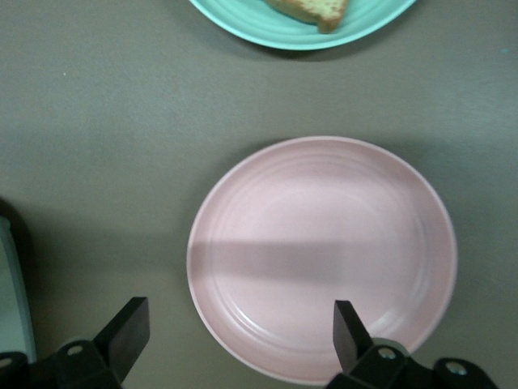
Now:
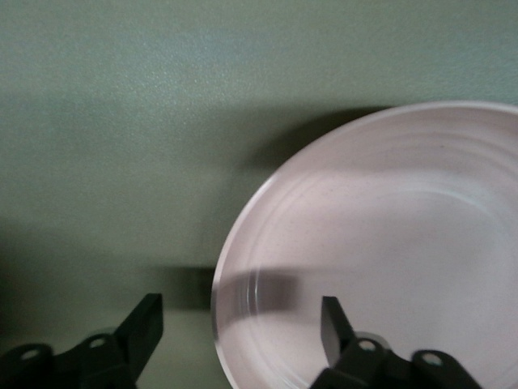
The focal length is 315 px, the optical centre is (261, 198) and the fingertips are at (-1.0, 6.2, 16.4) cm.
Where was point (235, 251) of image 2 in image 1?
[202, 229]
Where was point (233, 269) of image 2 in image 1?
[201, 241]
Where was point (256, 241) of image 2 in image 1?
[217, 223]
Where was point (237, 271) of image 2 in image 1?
[204, 242]
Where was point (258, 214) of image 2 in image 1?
[217, 203]
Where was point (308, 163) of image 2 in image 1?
[248, 170]
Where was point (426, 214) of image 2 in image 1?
[326, 206]
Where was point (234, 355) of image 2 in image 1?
[203, 298]
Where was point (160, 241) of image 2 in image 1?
[156, 224]
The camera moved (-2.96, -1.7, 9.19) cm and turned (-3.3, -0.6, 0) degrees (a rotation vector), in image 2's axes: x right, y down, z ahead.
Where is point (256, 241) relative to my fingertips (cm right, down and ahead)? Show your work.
In image 1: (217, 223)
Lens distortion: small
Corrected for the turn = (217, 223) rotated by (3.3, 0.6, 0) degrees = (220, 205)
Disparity in x = 220 - 256 = -36 px
Pixels from centre = 220 - 261 = -41 px
Depth = (focal length · move right - pixels from centre · move ahead) / disparity = (315 · (-2.96) - (-41) · 9.19) / (-36) = (-932.4 - (-376.79)) / (-36) = -555.61 / (-36) = 15.4 cm
Right of the camera = (x - centre x) · depth / focal length = (256 - 261) · 15.4 / 315 = -0.2 cm
Down from the camera = (y - centre y) · depth / focal length = (241 - 198) · 15.4 / 315 = 2.1 cm
From the fingertips = (right, down, depth) - fingertips = (-0.2, 2.1, 15.4) - (-1.0, 6.2, 16.4) = (0.8, -4.1, -1.0) cm
Is that point where the fingertips would close? no
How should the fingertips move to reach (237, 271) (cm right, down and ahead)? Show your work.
In image 1: (204, 242)
Lens distortion: small
Corrected for the turn = (204, 242) rotated by (3.3, 0.6, 0) degrees = (208, 224)
Disparity in y = 224 - 271 = -47 px
Pixels from centre = 224 - 198 = 26 px
Depth = (focal length · move down - pixels from centre · move ahead) / disparity = (315 · (-1.7) - 26 · 9.19) / (-47) = (-535.5 - 238.94) / (-47) = -774.44 / (-47) = 16.5 cm
Right of the camera = (x - centre x) · depth / focal length = (237 - 261) · 16.5 / 315 = -1.3 cm
Down from the camera = (y - centre y) · depth / focal length = (271 - 198) · 16.5 / 315 = 3.8 cm
From the fingertips = (right, down, depth) - fingertips = (-1.3, 3.8, 16.5) - (-1.0, 6.2, 16.4) = (-0.3, -2.4, 0.1) cm
Is that point where the fingertips would close? no
